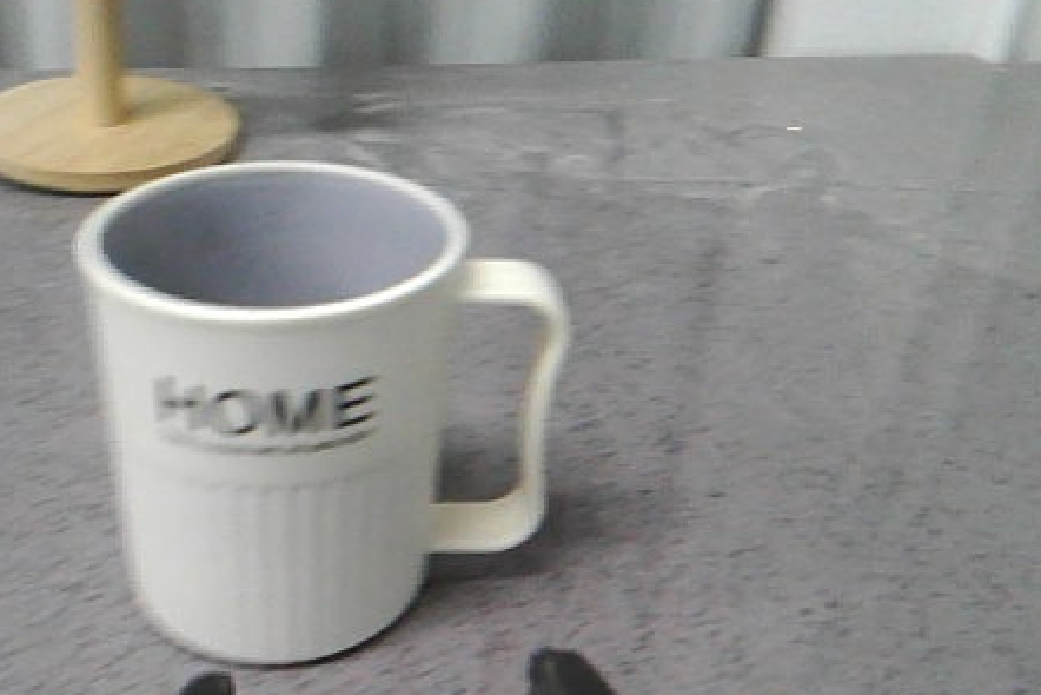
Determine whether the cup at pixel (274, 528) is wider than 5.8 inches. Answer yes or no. no
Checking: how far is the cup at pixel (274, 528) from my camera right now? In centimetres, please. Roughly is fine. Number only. 25
